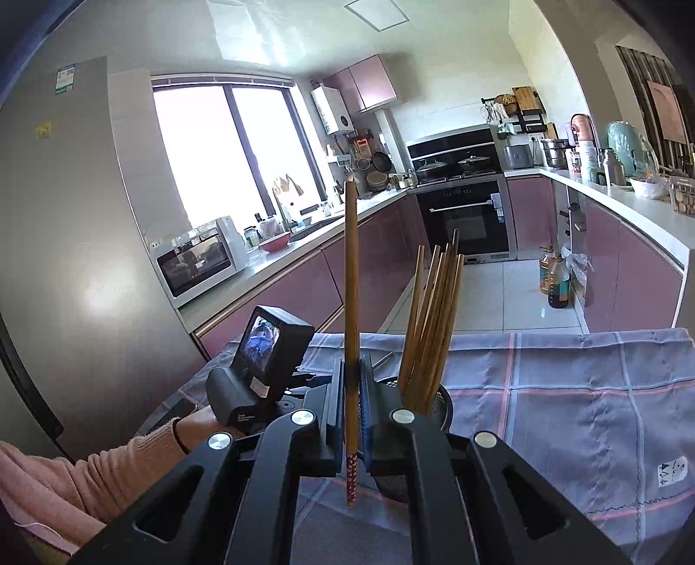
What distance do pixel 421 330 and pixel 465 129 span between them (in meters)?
2.682

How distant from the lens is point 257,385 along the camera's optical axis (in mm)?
228

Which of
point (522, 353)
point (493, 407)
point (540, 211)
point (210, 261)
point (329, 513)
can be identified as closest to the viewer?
point (329, 513)

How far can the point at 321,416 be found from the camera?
88 mm

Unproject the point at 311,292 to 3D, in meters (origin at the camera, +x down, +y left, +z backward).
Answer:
(-0.035, 0.168, -1.187)

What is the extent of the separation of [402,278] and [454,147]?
1441 mm

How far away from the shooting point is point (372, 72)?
6.408 feet

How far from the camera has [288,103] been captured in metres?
2.019

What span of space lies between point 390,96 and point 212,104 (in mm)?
1665

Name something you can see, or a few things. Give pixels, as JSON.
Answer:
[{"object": "table", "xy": [587, 391]}, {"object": "mesh holder", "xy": [445, 402]}, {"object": "chopstick", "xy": [351, 270]}]

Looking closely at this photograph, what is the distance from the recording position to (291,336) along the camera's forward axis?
0.773ft

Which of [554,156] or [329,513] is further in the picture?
[554,156]

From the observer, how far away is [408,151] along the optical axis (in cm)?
243.3

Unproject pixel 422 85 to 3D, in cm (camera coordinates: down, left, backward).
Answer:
(-223.2, -76.8, -203.0)

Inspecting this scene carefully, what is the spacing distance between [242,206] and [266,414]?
5.773 feet

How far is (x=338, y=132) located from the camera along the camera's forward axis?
2276 millimetres

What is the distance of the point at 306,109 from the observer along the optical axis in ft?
6.682

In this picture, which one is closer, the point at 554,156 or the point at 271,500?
the point at 271,500
